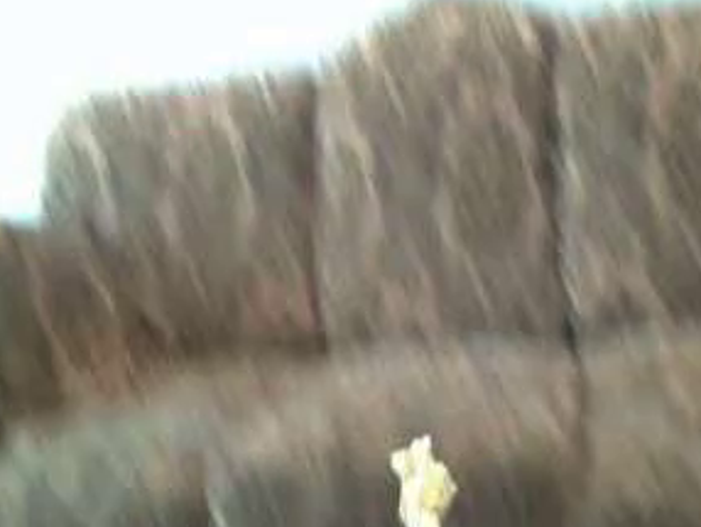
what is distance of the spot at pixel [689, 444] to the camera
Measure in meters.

about 1.125 m

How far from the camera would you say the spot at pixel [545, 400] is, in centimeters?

about 133.7 cm

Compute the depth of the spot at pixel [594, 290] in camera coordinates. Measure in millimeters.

about 1653 mm

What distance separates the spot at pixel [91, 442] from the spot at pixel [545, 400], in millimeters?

about 816 mm

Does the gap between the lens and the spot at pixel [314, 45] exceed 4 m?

no

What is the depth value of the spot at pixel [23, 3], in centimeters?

about 234.4 cm

